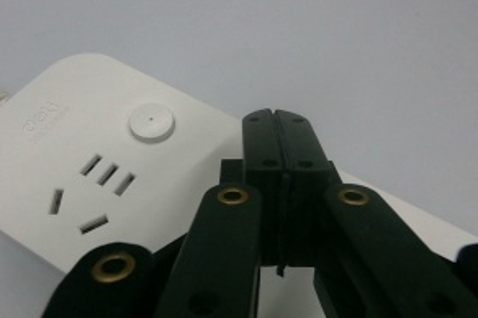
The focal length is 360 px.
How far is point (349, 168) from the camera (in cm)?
15.1
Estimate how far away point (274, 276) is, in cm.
8.5
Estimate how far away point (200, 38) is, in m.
0.185
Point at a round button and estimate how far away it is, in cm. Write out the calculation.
Position in the image: (151, 122)
Endpoints: (130, 122), (174, 122)
Span in pixels = 174 - 130 = 44 px
Real span ≈ 1.4 cm
Depth = focal length * real span / span in pixels = 360 * 1.4 / 44 = 11.5 cm
